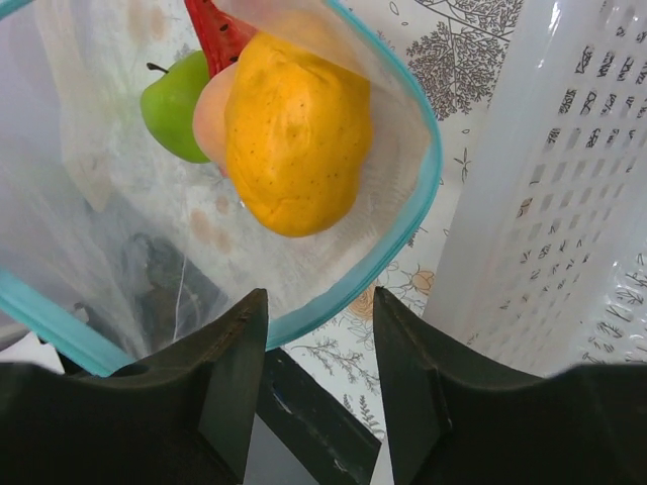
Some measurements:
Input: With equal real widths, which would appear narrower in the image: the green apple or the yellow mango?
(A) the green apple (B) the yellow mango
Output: (A)
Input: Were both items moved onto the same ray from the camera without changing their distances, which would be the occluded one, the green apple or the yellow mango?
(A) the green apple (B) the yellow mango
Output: (A)
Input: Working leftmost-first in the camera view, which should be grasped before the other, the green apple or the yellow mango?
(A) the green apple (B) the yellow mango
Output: (A)
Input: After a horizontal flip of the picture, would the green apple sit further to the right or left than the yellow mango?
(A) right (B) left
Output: (A)
